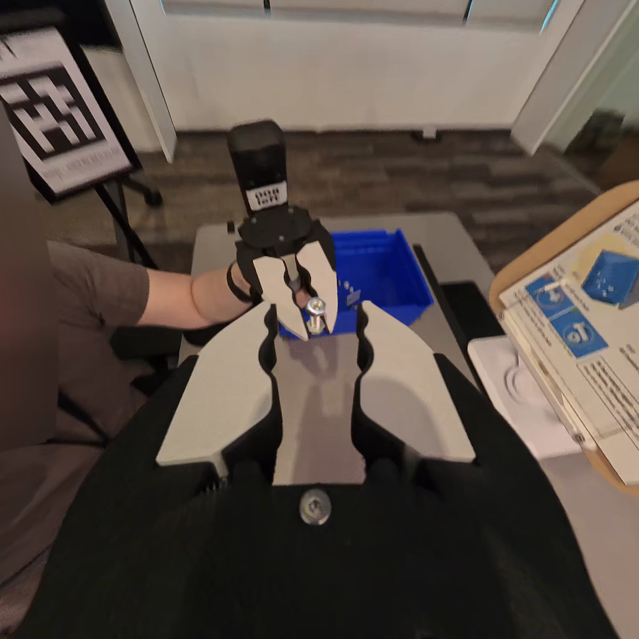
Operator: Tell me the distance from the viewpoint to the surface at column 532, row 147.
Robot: 103.5 inches
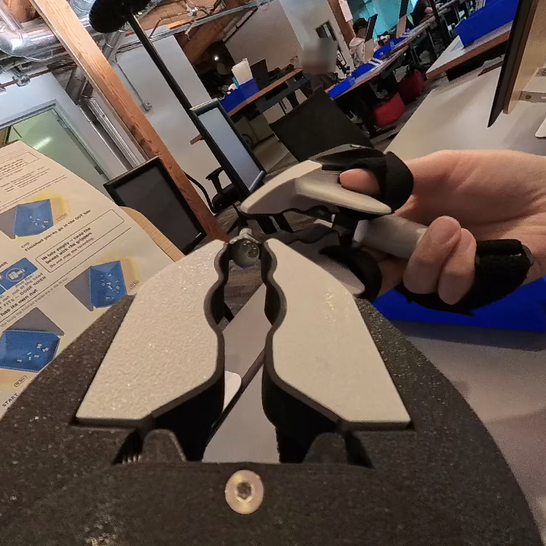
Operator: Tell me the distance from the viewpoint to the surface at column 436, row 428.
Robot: 2.6 inches
